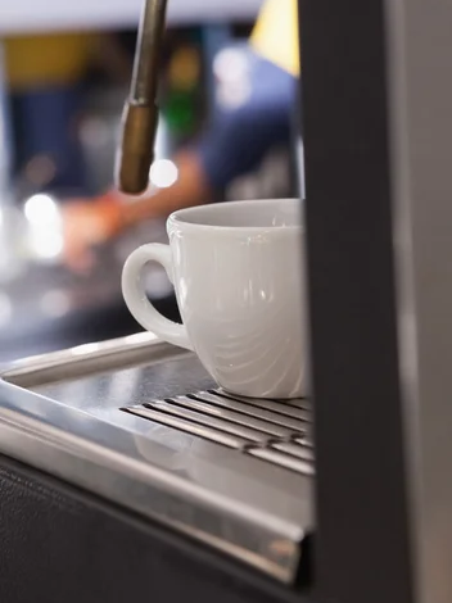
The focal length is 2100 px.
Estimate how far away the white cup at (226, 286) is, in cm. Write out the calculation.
Edge pixels: (237, 201), (237, 395)
Real size ≈ 5.1 cm
Size in the image = 395 − 201 = 194 px
Distance from the camera = focal length × real size ÷ size in the image = 2100 × 5.1 ÷ 194 = 55.2 cm
